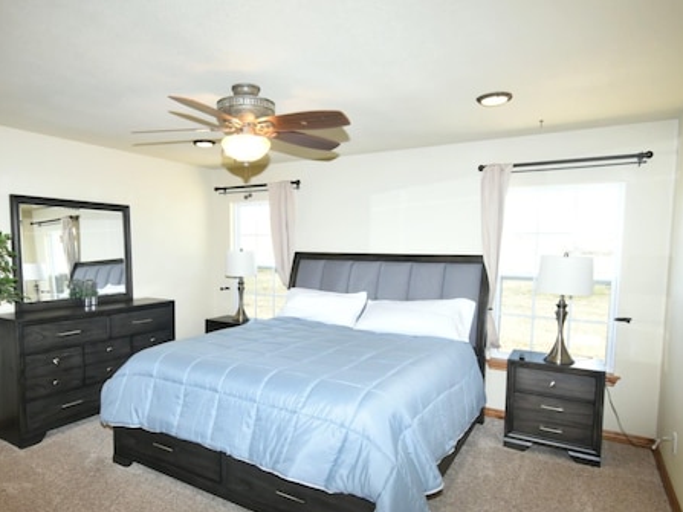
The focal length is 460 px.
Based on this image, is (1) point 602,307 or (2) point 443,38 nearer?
(2) point 443,38

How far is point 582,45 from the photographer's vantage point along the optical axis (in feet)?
7.61

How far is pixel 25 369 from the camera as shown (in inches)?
124

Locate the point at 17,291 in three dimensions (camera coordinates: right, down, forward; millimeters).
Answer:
(-2666, 287, 3457)

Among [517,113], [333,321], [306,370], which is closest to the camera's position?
[306,370]

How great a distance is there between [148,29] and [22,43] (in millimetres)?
665

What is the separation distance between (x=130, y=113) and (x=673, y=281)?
159 inches

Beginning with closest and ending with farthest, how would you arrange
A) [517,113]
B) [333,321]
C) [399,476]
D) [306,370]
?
[399,476], [306,370], [517,113], [333,321]

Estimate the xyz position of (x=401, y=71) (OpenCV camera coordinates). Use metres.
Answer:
(0.30, -0.99, 2.57)

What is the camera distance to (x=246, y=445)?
2.40 m

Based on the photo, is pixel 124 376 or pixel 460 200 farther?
pixel 460 200

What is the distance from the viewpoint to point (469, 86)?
2.84 meters

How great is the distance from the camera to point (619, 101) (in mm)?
3211

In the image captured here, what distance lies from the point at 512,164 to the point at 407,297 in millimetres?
1451

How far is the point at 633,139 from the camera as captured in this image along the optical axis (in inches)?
150

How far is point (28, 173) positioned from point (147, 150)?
1.15 meters

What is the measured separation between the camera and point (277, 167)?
5239 millimetres

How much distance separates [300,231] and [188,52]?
301 centimetres

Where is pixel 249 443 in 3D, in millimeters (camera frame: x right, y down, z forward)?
(-504, 1022, 2394)

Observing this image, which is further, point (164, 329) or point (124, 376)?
point (164, 329)

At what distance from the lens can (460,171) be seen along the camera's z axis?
172 inches

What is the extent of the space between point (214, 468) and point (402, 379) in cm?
122

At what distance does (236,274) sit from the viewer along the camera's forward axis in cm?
487
